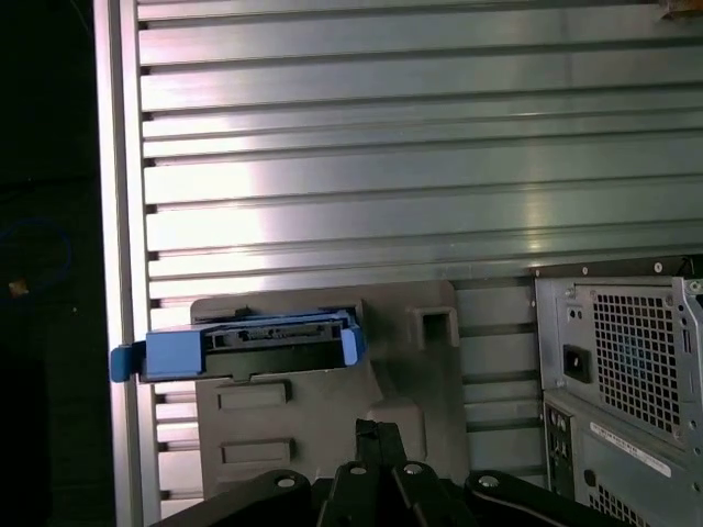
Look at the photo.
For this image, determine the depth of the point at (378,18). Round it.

37 cm

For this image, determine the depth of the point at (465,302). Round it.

36 cm

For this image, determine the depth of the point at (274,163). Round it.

37 cm

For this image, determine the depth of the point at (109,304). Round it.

36 cm

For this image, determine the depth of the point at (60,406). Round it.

116 cm

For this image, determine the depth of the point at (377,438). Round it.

14 cm

